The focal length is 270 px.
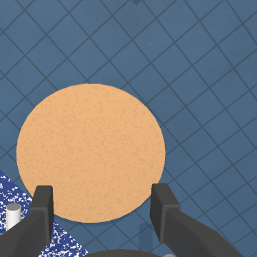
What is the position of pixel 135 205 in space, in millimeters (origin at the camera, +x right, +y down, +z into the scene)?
(5, 54, 193)

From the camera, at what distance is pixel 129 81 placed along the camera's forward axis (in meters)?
0.172

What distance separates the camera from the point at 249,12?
17.1cm

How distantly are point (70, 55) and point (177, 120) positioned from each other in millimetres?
81

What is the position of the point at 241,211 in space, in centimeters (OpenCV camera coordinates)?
(8.1, 6.1, 21.0)

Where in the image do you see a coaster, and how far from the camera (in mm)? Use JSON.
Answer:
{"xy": [91, 151], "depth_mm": 177}

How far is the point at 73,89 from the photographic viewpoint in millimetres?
164

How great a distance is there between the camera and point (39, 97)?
6.55 inches

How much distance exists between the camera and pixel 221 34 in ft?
0.564

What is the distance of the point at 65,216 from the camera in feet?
0.616

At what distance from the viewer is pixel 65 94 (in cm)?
16.4

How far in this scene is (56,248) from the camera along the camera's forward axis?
0.656ft
